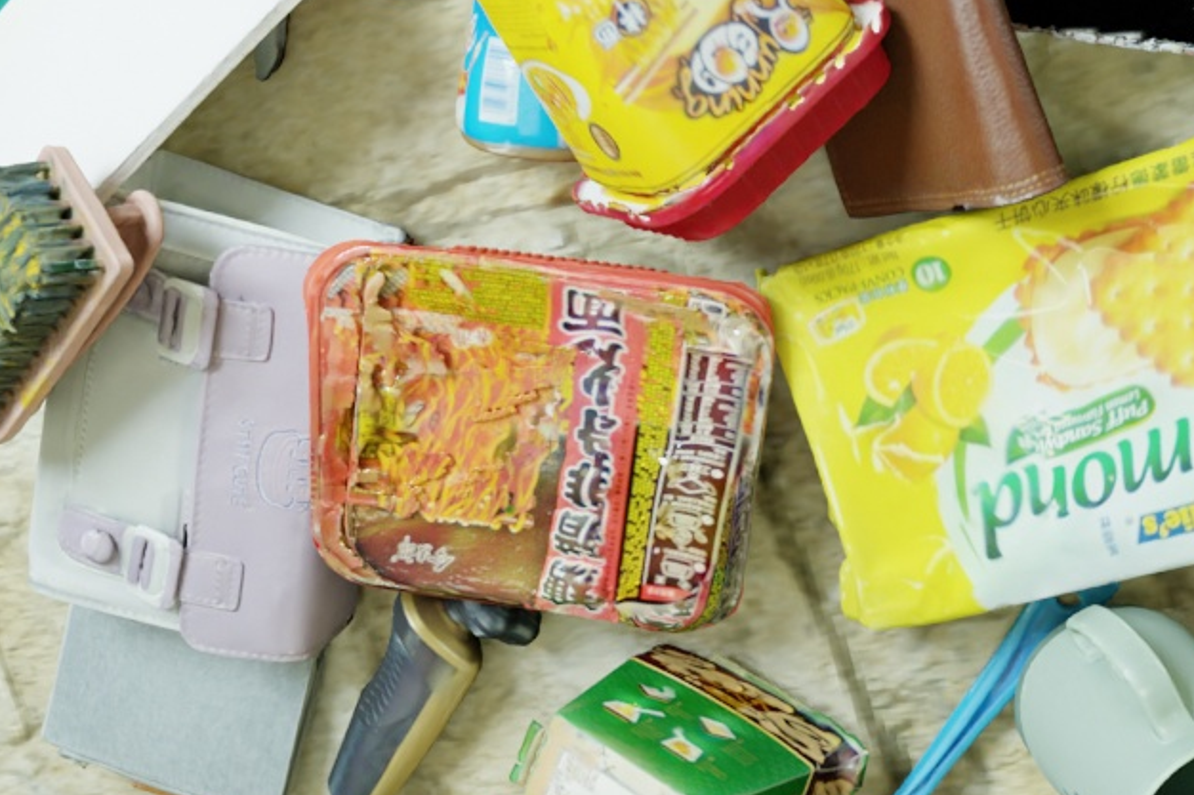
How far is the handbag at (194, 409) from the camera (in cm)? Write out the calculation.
Endpoints: (242, 176), (184, 641)
Real size ~ 20.9 cm
Apparent size = sqrt((242 - 184)**2 + (641 - 176)**2) = 469 px
Focal length ~ 1750 px
Distance = focal length * real size / apparent size = 1750 * 20.9 / 469 = 78.0 cm
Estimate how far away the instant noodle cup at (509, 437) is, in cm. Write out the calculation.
Endpoints: (309, 437), (761, 437)
Real size ~ 18.7 cm
Apparent size = 761 - 309 = 452 px
Distance = focal length * real size / apparent size = 1750 * 18.7 / 452 = 72.4 cm
